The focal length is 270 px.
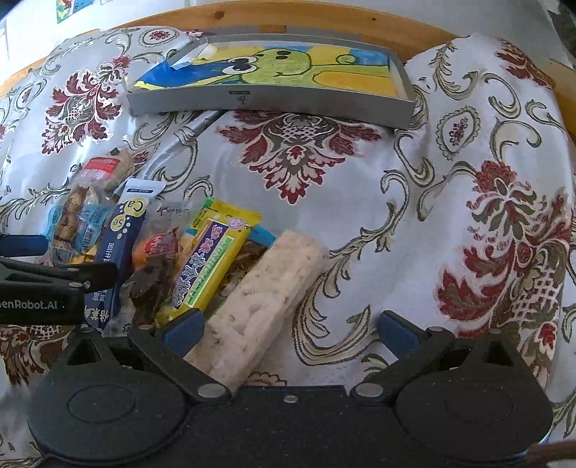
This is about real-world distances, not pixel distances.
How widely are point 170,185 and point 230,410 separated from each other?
23.5 cm

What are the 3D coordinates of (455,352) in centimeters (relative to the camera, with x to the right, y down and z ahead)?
(5.4, 3.4, 7.2)

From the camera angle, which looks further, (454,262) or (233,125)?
(233,125)

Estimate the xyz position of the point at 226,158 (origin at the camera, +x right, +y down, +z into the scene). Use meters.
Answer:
(-0.064, -0.088, 0.250)

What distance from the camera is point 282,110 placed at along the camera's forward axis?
265mm

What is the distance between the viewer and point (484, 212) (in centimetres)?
16.1

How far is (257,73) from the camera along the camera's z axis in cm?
33.4

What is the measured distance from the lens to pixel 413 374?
0.061 m

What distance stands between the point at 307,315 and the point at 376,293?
50 millimetres

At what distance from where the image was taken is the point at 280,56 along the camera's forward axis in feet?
1.225

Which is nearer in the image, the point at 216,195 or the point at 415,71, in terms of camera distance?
the point at 216,195

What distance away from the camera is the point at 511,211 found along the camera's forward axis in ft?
0.495

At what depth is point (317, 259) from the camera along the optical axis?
0.184 metres

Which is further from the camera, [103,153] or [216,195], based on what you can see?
[103,153]

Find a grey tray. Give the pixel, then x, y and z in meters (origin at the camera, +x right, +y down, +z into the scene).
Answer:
[270,98], at (-0.022, -0.158, 0.253)

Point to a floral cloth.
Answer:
[324, 201]

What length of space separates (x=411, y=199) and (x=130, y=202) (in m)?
0.255

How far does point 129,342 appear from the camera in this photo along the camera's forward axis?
0.074 metres

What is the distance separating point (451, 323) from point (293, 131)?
0.218 metres
